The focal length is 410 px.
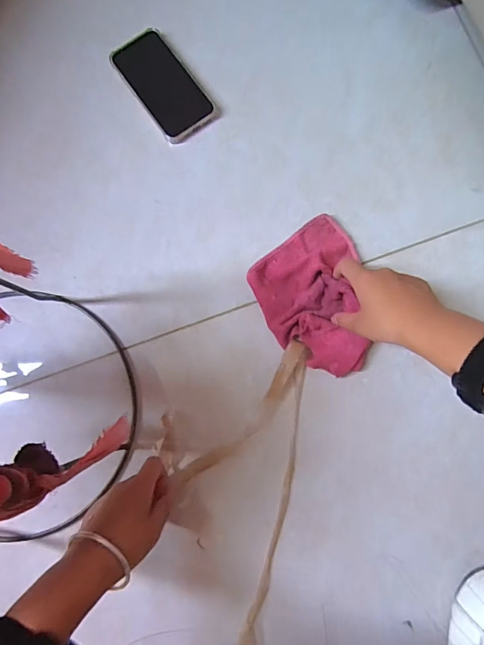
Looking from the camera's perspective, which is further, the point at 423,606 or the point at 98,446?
the point at 423,606

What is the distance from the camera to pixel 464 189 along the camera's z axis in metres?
0.50

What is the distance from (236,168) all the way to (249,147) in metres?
0.03

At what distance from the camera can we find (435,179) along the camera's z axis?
1.661 feet

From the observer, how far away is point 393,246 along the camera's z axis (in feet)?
1.62

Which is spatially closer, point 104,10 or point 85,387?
point 85,387

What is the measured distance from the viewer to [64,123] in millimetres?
542

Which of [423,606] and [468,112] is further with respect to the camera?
[468,112]

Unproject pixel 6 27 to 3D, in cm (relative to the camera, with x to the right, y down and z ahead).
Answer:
(-31.1, -38.9, 54.6)

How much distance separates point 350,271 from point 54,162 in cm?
40.4

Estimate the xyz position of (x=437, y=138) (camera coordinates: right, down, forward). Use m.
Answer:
(0.243, -0.228, 0.515)

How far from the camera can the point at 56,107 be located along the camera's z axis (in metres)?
0.54

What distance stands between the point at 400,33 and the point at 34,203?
517 millimetres

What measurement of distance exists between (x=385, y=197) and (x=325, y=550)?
0.41 m

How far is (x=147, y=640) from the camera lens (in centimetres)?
44.0

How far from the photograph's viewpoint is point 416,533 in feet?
1.48

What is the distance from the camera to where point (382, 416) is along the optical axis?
1.533ft

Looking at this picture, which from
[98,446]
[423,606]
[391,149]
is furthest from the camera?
[391,149]

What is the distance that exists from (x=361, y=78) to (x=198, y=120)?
0.21 meters

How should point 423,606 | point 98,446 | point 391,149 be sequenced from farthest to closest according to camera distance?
point 391,149
point 423,606
point 98,446

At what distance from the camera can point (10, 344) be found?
19.50 inches

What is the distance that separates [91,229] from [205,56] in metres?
0.27

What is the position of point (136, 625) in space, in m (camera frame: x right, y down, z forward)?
(-0.113, 0.324, 0.444)
